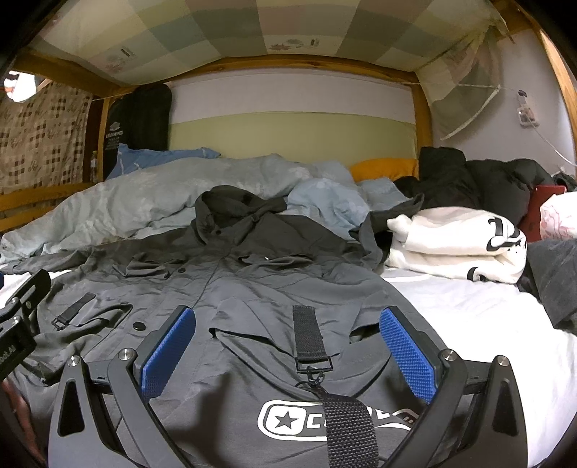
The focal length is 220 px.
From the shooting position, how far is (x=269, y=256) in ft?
1.352

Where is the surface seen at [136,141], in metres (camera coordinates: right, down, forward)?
(-0.879, -0.587, 0.965)

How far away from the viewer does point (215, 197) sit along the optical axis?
2.086 ft

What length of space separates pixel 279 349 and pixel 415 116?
1.436 m

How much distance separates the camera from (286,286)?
28.9 cm

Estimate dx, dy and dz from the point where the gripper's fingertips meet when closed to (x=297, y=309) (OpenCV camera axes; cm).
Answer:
(0.9, 3.6, 10.6)

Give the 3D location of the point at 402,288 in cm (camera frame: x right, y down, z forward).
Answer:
(16.3, 6.5, 28.1)

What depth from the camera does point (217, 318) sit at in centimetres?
19.5

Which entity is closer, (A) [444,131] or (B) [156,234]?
(B) [156,234]

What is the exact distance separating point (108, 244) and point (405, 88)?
1619 millimetres

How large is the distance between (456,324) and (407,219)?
20.5cm

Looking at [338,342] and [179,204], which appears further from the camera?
[179,204]

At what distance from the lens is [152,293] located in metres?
0.269

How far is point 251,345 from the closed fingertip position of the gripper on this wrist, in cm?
6.4

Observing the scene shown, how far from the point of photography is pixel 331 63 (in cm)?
90.6

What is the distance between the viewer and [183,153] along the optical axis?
0.989 meters

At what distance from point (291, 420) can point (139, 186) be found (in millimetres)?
852

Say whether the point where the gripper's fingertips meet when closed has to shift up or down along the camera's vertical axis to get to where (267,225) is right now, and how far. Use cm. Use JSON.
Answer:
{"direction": "up", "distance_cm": 7.8}

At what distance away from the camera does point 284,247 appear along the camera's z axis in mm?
463

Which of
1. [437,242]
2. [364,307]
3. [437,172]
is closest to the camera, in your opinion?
[364,307]

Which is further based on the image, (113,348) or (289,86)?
(289,86)

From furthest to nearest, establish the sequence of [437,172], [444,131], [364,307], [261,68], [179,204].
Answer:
1. [261,68]
2. [444,131]
3. [179,204]
4. [437,172]
5. [364,307]

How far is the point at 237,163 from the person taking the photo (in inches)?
34.89

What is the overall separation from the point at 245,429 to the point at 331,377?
0.251ft

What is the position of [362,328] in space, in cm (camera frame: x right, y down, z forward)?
(7.1, 8.1, 19.1)

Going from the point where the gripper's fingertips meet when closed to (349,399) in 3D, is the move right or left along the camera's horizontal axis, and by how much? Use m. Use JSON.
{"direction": "right", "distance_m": 0.038}

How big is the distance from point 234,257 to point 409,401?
38.2 cm
